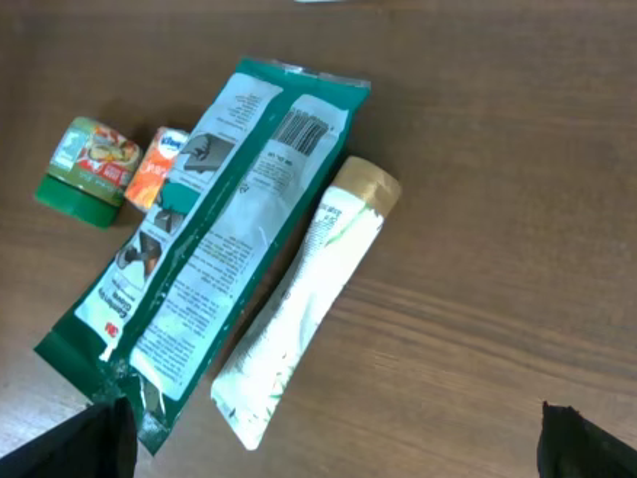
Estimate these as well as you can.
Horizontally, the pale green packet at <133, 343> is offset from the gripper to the left.
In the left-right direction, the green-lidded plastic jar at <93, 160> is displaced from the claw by 7.8 inches to the left.
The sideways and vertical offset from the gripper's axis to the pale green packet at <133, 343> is 5.5 inches to the left and 4.9 inches down.
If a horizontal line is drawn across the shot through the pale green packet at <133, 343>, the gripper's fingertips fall below it.
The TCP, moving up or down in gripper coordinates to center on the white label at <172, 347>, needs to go 4.7 inches down.
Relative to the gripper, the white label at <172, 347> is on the left.
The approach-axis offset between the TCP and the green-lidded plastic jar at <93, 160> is 12.8 inches.
